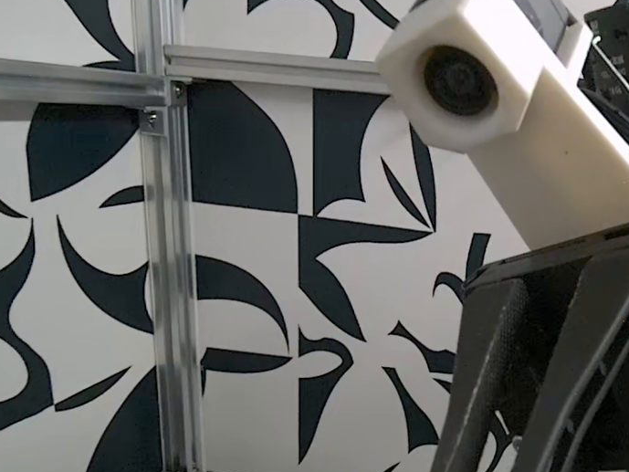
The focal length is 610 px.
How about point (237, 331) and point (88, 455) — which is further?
point (237, 331)

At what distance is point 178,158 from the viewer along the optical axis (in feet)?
2.658

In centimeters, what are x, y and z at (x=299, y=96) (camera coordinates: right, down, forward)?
(-0.6, -14.5, 75.2)

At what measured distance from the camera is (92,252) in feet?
2.462

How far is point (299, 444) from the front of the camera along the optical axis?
823mm

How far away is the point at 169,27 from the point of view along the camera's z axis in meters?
0.788

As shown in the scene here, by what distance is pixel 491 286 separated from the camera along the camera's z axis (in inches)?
7.03

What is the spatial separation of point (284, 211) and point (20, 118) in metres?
0.247

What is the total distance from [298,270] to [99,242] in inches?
7.83

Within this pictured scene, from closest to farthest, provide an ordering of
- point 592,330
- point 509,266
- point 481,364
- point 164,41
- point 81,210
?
point 592,330, point 481,364, point 509,266, point 81,210, point 164,41

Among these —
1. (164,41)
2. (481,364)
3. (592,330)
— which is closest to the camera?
(592,330)

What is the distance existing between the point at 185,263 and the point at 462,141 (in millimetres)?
692

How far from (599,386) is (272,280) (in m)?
0.683

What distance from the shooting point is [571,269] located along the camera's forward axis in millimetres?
161

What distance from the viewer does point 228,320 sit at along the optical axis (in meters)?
0.833

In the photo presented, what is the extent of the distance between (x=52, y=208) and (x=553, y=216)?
0.610 metres

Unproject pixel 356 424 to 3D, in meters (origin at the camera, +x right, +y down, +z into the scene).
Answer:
(0.055, 0.222, 0.788)

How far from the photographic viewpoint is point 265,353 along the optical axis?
0.822m

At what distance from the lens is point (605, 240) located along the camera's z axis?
0.160 meters

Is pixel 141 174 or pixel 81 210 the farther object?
pixel 141 174

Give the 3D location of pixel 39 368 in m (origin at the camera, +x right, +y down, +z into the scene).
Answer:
(-0.240, 0.122, 0.700)

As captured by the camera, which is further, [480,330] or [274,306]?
[274,306]

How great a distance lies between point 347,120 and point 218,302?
268 millimetres
